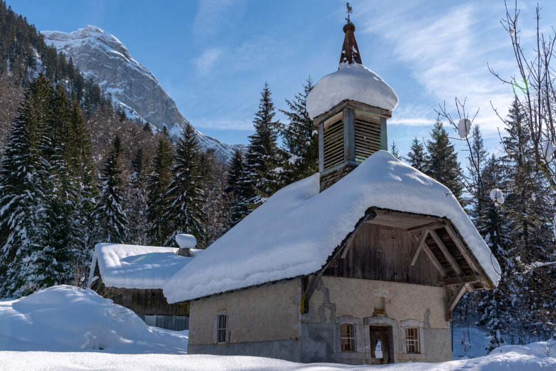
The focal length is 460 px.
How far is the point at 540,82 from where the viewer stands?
5.39 m

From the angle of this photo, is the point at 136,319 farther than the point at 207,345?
Yes

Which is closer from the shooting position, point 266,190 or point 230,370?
point 230,370

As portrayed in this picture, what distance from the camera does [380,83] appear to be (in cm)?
1425

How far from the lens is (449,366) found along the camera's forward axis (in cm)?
593

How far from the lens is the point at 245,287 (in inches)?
465

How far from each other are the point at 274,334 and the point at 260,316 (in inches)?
30.7

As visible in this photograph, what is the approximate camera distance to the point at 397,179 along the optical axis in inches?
403

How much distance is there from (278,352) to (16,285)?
88.3ft

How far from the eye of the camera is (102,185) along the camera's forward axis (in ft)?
129

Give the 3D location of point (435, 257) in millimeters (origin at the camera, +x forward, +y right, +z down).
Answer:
(12582, 4286, 1959)

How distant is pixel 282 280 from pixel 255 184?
26.5 metres

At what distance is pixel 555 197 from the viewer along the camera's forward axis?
627 cm

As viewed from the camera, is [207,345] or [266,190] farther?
[266,190]

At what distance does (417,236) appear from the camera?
1223cm

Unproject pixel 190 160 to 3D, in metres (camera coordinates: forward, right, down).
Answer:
(39.88, -7.56, -2.21)

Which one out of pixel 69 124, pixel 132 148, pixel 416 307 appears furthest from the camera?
pixel 132 148

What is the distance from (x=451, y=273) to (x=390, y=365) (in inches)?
270

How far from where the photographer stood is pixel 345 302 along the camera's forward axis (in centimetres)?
1083

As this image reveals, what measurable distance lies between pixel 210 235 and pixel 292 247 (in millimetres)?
37453

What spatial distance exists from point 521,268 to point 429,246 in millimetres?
5457

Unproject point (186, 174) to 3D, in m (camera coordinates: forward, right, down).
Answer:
(39.34, -7.85, -0.90)

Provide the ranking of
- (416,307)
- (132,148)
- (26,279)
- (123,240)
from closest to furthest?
(416,307) < (26,279) < (123,240) < (132,148)
